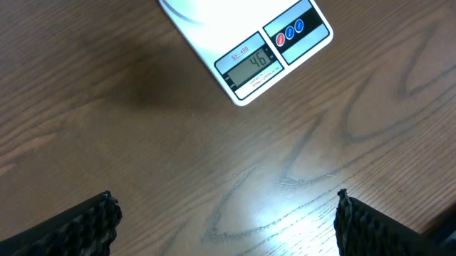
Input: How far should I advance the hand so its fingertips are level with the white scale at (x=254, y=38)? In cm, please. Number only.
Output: 22.0
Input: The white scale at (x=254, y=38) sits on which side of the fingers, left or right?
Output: right
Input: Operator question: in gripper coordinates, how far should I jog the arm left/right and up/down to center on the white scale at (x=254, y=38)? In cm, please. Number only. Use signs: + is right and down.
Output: (2.9, -4.8)
